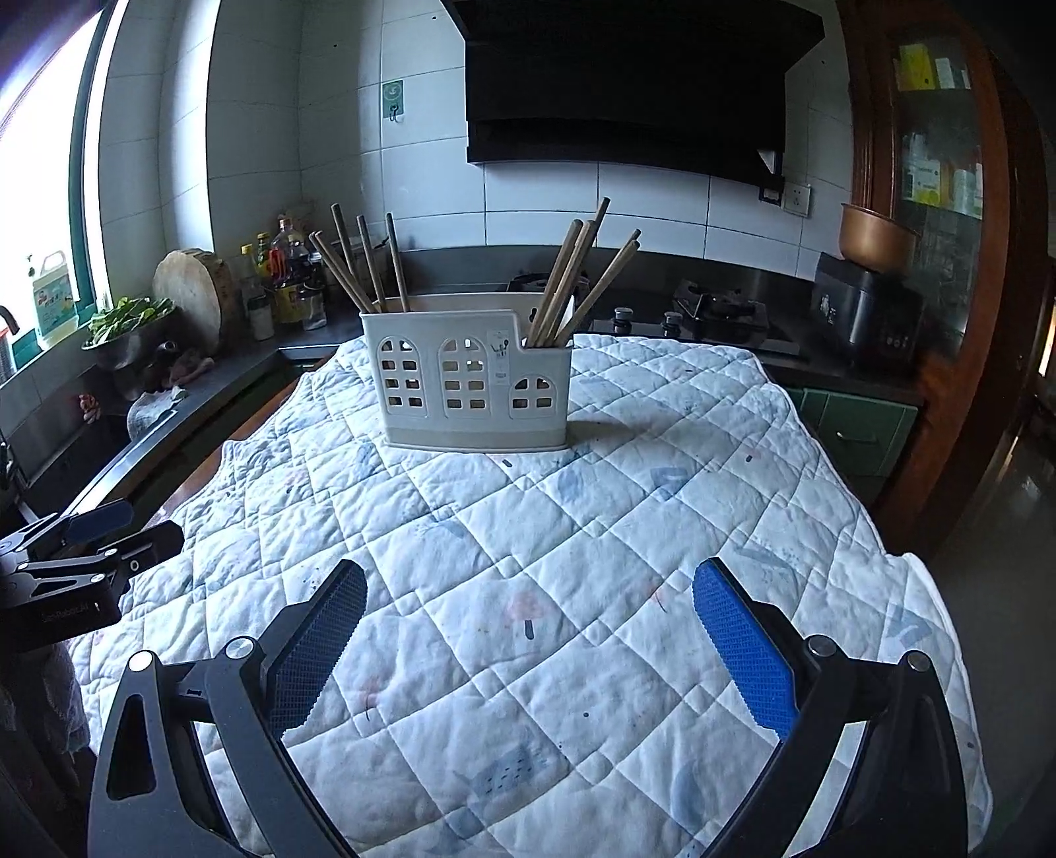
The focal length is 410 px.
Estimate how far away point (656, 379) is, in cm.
54.1
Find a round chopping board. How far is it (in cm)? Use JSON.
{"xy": [196, 278], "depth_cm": 63.8}
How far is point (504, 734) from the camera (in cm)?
18.2
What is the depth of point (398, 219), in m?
1.085
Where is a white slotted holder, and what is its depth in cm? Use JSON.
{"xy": [456, 383], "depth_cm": 36.5}
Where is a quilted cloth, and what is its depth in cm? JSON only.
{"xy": [529, 689], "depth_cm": 20.7}
